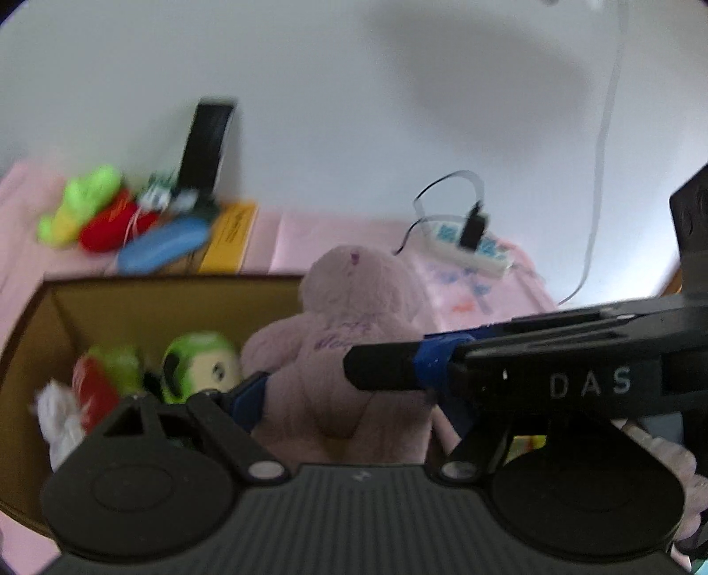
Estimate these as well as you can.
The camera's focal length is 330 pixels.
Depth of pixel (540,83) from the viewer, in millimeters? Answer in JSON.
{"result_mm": 499}
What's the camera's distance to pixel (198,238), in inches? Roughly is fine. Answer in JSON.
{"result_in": 17}
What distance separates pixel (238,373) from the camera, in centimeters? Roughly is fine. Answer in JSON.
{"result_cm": 26}
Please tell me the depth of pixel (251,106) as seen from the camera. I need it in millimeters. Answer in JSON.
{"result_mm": 478}
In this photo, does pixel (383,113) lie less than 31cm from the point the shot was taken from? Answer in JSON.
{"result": false}
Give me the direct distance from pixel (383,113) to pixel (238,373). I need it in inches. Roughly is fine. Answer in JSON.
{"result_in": 19}
